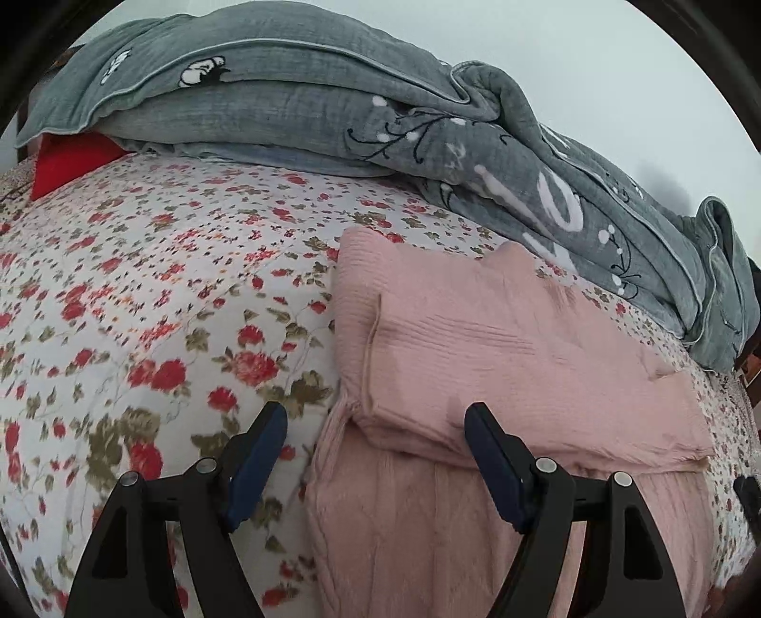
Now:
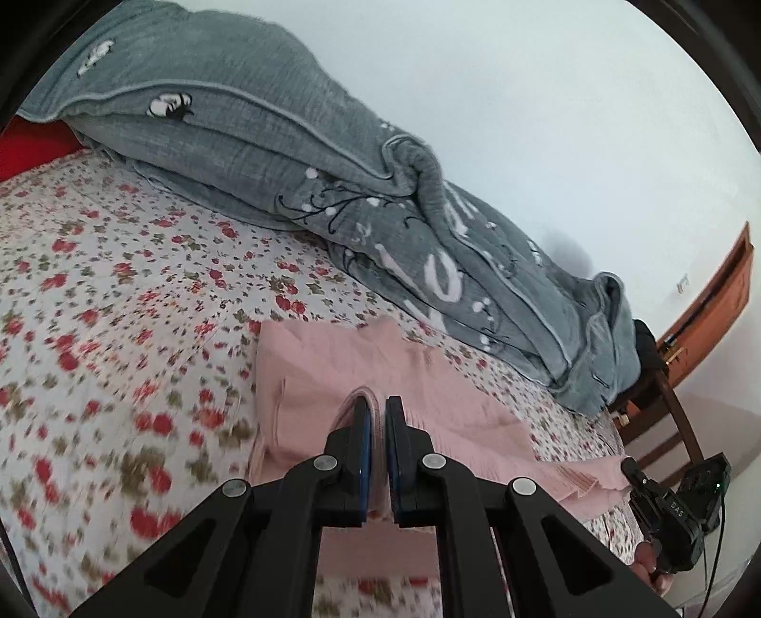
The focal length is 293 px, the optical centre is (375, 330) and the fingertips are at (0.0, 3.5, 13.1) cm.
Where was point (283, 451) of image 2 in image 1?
[382, 424]
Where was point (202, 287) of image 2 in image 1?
[261, 219]
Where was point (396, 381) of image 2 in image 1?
[542, 321]
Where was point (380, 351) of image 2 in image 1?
[514, 283]
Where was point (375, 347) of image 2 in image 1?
[507, 278]
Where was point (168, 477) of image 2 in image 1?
[158, 458]
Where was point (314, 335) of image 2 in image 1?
[421, 260]
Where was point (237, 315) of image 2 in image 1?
[309, 242]
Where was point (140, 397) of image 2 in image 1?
[147, 340]
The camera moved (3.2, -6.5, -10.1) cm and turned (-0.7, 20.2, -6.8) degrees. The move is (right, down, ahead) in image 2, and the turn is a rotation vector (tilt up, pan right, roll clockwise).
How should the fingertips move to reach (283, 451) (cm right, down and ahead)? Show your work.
In image 1: (382, 424)
Lens distortion: too large to triangulate
Depth: about 20.6 cm
Right of the camera: about -7.2 cm
Down from the camera: about 9.4 cm
From the fingertips = (right, down, depth) - fingertips = (-7.2, 9.4, 20.6) - (0.0, 3.5, 13.1) = (-7.2, 5.9, 7.5) cm
Is that point where the fingertips would close? no
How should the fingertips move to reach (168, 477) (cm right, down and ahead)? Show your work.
In image 1: (158, 458)
Lens distortion: large, but it has little effect on this depth
With the camera's turn undone = (158, 458) rotated by (0.7, -20.2, 6.8) degrees = (-93, 467)
Shift in x = -93 - 168 = -261 px
Pixels from centre = -93 - 375 = -468 px
Depth = (focal length * move right - pixels from centre * move ahead) / shift = (293 * 3.2 - (-468) * (-10.1)) / (-261) = (937.6 - 4726.8) / (-261) = -3789.2 / (-261) = 14.5 cm
Right of the camera: about -14.3 cm
Down from the camera: about 10.2 cm
From the fingertips = (right, down, depth) - fingertips = (-14.3, 10.2, 14.5) - (0.0, 3.5, 13.1) = (-14.3, 6.7, 1.4) cm
Is that point where the fingertips would close? no
